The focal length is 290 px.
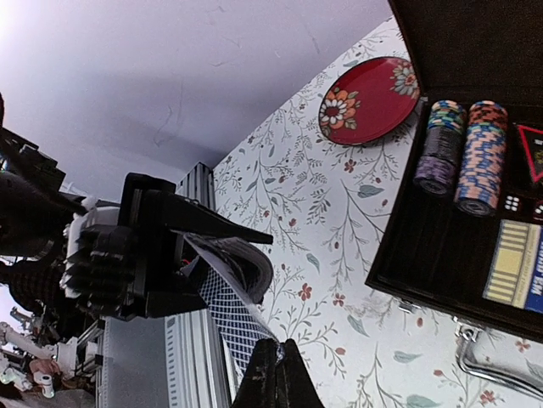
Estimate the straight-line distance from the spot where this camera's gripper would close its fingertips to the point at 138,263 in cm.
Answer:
11.3

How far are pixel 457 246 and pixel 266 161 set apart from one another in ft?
1.10

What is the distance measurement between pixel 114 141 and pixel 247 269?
57.1 centimetres

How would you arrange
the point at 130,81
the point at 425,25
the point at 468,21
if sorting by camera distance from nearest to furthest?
1. the point at 468,21
2. the point at 425,25
3. the point at 130,81

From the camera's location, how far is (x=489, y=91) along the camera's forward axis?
21.1 cm

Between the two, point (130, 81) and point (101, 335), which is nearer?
point (130, 81)

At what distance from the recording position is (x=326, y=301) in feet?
0.96

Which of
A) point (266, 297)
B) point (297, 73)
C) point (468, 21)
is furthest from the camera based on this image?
point (297, 73)

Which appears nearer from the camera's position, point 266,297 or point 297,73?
point 266,297

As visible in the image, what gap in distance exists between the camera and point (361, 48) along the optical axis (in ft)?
1.44

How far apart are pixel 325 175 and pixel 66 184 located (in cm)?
65.5

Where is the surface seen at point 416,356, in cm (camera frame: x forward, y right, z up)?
(20.5, 12.4, -13.4)

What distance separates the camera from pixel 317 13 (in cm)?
46.4

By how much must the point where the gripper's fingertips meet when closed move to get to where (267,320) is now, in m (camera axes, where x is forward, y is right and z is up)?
(0.242, -0.008, -0.093)

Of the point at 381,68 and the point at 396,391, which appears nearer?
the point at 396,391

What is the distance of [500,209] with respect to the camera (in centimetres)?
18.7

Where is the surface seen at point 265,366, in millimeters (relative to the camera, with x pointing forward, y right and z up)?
(73, -2, -47)

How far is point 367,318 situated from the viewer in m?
0.25

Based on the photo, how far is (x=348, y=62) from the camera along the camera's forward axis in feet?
1.48

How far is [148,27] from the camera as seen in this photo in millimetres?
424

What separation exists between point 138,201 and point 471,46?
31.0 cm

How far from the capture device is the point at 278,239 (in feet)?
1.26

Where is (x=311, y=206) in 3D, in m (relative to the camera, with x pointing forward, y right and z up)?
(0.369, 0.050, -0.006)

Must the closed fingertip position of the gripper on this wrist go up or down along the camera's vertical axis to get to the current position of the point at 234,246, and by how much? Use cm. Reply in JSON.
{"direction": "up", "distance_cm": 2.9}

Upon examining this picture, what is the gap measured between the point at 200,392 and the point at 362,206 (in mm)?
342

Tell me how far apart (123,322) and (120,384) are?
0.16 metres

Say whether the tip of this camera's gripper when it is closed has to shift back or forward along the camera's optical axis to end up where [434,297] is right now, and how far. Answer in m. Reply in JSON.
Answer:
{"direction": "forward", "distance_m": 0.095}
